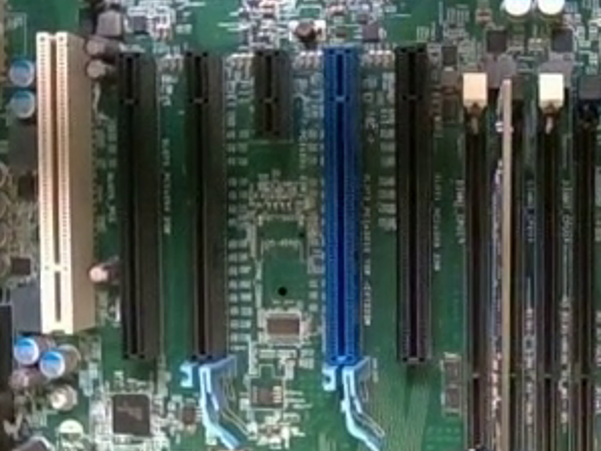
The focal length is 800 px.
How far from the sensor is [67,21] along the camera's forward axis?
25.4 cm

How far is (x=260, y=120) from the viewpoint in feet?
0.76

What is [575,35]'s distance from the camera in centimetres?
22.0

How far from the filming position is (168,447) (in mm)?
249

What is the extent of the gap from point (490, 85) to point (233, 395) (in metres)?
0.12

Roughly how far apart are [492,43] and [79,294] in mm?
140

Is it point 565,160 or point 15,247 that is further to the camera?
point 15,247

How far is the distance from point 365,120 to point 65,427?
0.430 feet

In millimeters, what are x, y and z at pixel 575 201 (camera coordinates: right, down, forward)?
(78, -7, 218)

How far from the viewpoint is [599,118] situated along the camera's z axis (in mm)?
207

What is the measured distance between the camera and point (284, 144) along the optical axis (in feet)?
0.79

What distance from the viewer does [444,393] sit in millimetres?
229

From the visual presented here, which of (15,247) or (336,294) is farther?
(15,247)

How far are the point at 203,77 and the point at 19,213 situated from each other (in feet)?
0.24

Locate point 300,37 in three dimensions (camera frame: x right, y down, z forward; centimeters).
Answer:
(0.1, -5.5, 23.7)

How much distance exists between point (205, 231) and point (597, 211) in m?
0.11

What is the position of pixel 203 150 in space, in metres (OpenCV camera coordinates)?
(-0.027, -0.021, 0.238)

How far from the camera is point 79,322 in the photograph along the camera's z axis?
0.24 metres

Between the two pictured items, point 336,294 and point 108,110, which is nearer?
point 336,294

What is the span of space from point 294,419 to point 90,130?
0.10 meters

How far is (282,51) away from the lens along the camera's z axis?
0.766ft
